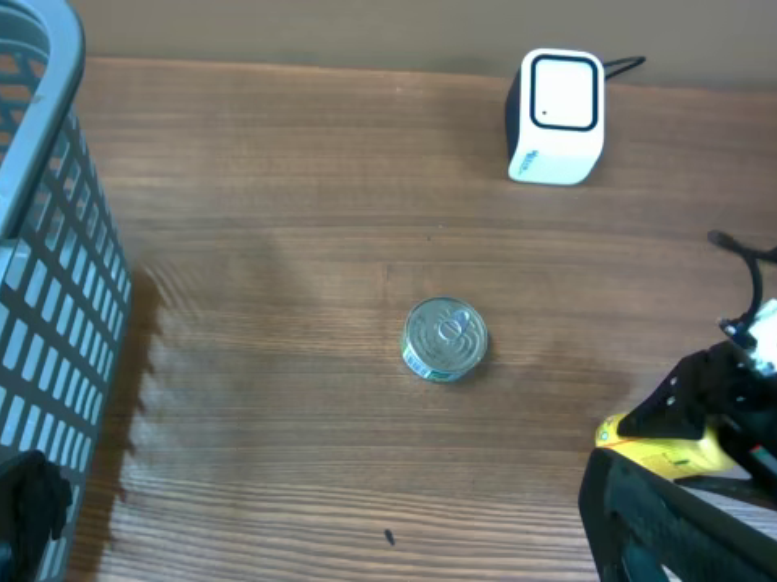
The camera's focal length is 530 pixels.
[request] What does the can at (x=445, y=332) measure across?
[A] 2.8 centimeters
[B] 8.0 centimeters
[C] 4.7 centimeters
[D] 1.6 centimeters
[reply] [B] 8.0 centimeters
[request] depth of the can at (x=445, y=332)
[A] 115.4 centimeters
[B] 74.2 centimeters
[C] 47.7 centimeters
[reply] [C] 47.7 centimeters
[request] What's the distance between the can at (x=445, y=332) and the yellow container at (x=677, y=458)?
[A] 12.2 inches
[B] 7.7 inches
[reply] [B] 7.7 inches
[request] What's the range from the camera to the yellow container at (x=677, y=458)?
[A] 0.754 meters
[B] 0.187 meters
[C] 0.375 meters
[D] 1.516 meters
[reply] [C] 0.375 meters
